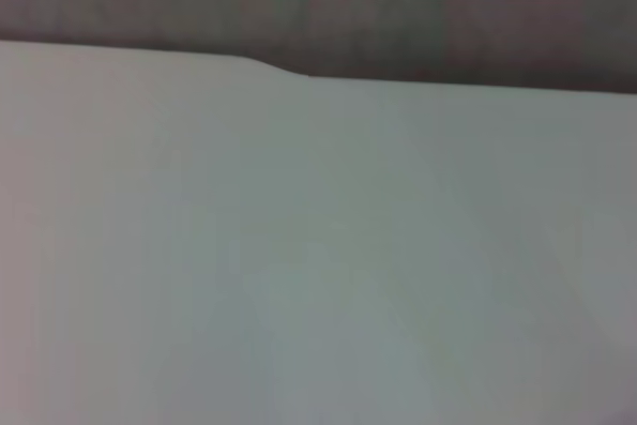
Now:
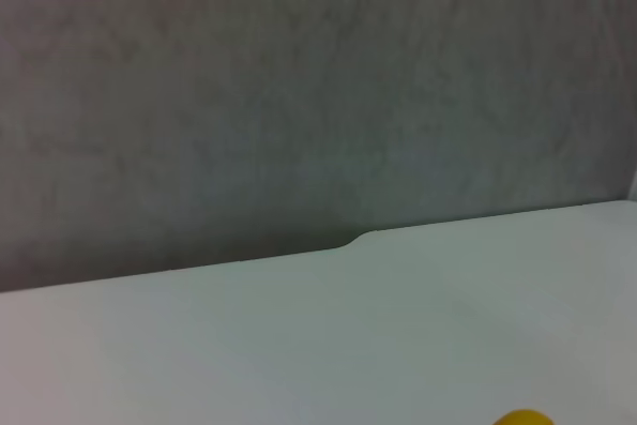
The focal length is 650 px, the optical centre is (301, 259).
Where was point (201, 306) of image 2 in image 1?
[526, 134]
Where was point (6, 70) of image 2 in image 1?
out of view
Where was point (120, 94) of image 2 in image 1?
out of view
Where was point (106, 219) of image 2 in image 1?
[448, 30]
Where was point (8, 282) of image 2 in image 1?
[347, 73]
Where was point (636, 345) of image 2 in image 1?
out of view
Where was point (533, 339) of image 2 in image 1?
out of view
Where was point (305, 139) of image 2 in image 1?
out of view
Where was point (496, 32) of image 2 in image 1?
out of view
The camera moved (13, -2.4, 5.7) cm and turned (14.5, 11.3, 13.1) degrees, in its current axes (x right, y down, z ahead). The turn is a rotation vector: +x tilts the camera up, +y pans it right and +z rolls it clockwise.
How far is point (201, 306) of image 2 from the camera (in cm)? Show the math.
In image 1: (526, 134)
Lens distortion: small
Without the rotation = (526, 134) rotated by (-14.5, -11.3, -13.1) degrees = (374, 271)
Disparity in x = 374 − 201 = 173 px
Pixels from centre = 374 − 301 = 73 px
Depth = (focal length × move right − pixels from centre × move ahead) / disparity = (650 × 13 − 73 × 5.7) / 173 = (8450 − 416.1) / 173 = 8033.9 / 173 = 46.4 cm
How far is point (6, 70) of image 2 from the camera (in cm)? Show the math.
In image 1: out of view, so can't triangulate
Estimated depth ≈ 41.7 cm
